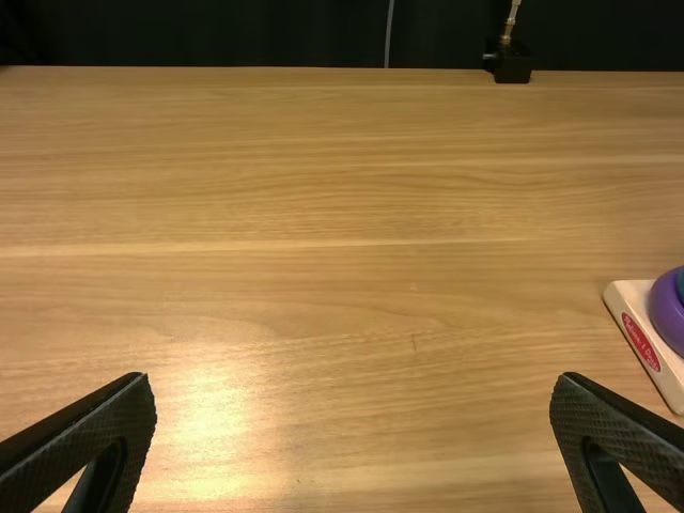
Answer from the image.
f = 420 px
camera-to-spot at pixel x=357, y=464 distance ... 19.7 cm
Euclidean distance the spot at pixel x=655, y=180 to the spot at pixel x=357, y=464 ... 38.5 cm
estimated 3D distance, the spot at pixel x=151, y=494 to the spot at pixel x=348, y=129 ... 35.8 cm
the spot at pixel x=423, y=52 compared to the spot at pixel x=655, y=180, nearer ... the spot at pixel x=655, y=180
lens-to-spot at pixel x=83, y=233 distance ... 30.7 cm
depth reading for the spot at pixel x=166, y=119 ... 44.2 cm
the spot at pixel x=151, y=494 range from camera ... 18.5 cm
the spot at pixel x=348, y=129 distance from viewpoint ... 43.7 cm
